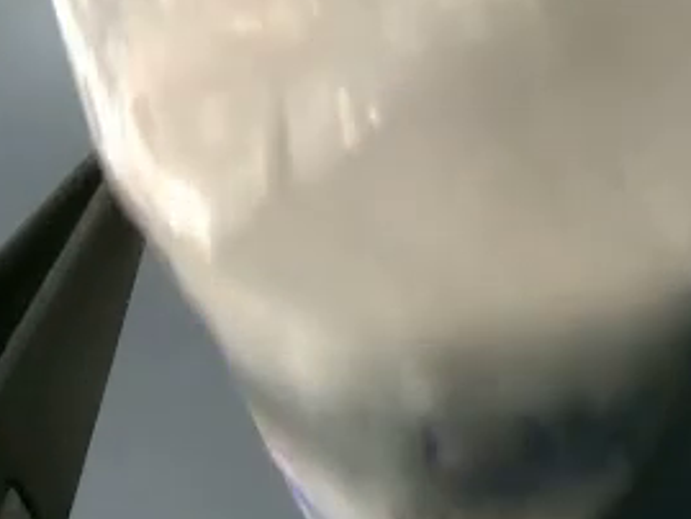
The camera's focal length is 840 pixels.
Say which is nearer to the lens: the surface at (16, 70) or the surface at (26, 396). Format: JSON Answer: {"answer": "surface at (26, 396)"}
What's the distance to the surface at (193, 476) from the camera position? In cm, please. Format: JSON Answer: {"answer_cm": 22.2}
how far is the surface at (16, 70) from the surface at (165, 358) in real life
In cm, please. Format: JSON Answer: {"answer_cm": 12.4}
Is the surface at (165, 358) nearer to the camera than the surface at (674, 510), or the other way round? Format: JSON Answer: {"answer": "surface at (674, 510)"}
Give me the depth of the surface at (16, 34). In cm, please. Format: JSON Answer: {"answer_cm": 30.0}
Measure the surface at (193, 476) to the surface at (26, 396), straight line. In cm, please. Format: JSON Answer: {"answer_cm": 13.9}
